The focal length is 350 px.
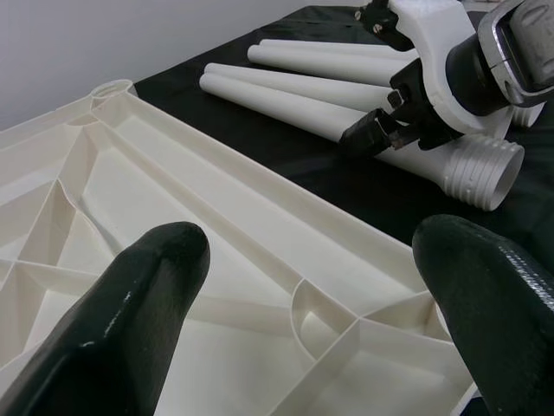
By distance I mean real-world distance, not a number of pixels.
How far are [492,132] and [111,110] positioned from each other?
15.10 inches

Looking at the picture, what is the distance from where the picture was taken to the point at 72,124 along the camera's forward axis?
383 millimetres

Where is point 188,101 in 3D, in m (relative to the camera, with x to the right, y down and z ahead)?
(-0.116, -0.133, 0.447)

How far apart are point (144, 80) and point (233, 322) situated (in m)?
0.46

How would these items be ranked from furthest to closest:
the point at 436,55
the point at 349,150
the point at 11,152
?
the point at 11,152
the point at 349,150
the point at 436,55

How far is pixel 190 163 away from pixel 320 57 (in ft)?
0.75

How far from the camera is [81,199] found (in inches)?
12.27

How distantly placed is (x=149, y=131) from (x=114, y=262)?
0.34 metres

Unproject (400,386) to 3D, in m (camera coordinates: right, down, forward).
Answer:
(0.055, 0.082, 0.160)

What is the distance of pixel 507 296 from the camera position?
6.5 cm

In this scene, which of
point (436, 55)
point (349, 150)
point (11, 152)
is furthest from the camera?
point (11, 152)

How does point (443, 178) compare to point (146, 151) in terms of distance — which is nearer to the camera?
point (443, 178)

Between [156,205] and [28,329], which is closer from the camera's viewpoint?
[28,329]

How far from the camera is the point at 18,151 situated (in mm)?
361

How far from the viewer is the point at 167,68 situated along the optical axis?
56.6 cm

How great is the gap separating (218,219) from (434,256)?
0.19 metres

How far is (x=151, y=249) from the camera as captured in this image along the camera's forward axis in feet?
0.25

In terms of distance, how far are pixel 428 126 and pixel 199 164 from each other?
188mm

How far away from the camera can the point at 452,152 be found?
9.47 inches

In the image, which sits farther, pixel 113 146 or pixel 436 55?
pixel 113 146

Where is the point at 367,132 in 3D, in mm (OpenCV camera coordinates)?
(62, -53, 249)

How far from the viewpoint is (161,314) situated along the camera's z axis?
7.1 centimetres

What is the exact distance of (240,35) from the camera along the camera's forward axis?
65.2cm
